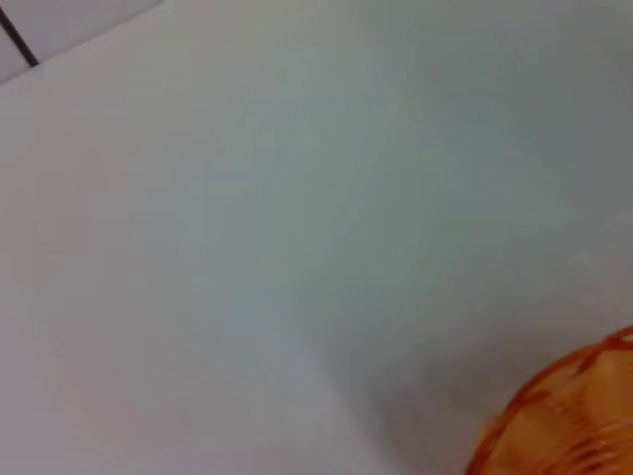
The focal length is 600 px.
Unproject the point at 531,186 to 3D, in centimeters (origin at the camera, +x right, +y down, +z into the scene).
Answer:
(8.9, -2.1, 24.2)

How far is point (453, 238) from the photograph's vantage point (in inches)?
9.28

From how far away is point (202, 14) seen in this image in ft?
0.88

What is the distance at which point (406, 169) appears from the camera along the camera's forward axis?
245mm

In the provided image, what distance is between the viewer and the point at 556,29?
0.869 feet

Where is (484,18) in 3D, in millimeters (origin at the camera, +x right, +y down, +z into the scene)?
(76, -97, 267)

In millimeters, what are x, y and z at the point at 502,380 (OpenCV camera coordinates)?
(70, 51, 219)

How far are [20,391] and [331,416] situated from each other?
4.41 inches

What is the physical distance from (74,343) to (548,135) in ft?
0.67

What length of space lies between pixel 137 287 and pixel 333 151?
3.71 inches

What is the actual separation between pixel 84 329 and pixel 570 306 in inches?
7.13

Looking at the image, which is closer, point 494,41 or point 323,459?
point 323,459

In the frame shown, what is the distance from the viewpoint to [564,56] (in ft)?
0.85

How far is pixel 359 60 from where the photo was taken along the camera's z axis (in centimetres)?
26.0

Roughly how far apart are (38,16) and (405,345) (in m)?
0.20

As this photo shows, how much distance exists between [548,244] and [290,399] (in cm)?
11.5

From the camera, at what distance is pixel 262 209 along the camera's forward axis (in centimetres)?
23.9

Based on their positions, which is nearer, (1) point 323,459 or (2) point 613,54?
(1) point 323,459

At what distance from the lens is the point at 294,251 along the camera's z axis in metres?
0.23

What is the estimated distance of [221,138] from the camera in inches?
9.81
